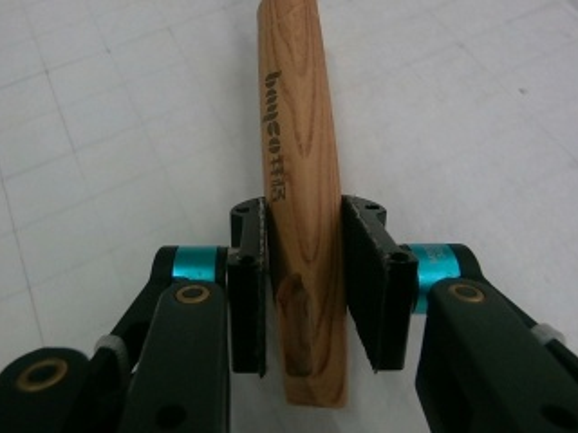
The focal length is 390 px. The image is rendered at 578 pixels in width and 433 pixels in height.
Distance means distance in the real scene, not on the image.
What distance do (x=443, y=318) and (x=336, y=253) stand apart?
0.03m

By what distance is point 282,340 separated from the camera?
8.5 cm

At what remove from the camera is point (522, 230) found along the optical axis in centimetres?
12.0

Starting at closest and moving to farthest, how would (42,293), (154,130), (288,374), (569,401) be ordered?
(569,401) < (288,374) < (42,293) < (154,130)

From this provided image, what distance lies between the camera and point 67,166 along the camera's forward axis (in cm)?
12.1

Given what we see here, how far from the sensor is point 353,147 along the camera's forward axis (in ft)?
0.42

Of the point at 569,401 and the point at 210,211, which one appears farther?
the point at 210,211

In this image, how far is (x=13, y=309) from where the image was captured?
0.334ft

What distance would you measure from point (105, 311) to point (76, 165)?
1.96 inches

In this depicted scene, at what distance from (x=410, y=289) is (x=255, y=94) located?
9.1 cm

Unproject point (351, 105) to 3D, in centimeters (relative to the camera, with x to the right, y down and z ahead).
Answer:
(2.1, -3.8, 13.6)

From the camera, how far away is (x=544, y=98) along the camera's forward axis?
0.14m

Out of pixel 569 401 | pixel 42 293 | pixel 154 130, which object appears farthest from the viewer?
pixel 154 130

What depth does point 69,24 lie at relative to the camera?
14.7 centimetres

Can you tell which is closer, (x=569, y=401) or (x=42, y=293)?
(x=569, y=401)

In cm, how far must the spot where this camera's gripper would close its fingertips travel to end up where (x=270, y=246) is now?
2.2

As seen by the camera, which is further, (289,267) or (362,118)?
(362,118)

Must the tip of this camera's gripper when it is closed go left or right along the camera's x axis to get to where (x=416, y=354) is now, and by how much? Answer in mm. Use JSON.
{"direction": "right", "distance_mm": 28}

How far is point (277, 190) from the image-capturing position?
0.09 meters

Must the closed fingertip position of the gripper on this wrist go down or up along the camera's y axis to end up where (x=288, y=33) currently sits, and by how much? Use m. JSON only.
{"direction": "up", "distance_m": 0.055}

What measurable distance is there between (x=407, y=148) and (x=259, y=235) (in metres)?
0.07

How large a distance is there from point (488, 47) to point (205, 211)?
0.397ft

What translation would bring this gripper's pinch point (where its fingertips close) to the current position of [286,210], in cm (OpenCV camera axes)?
(-0.2, -0.8, -2.2)

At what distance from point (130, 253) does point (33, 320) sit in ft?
0.10

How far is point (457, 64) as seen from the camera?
5.74 inches

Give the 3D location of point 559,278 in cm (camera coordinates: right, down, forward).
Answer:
(7.5, 1.7, 11.4)

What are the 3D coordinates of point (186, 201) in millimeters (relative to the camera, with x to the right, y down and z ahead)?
(-31, -5, 118)
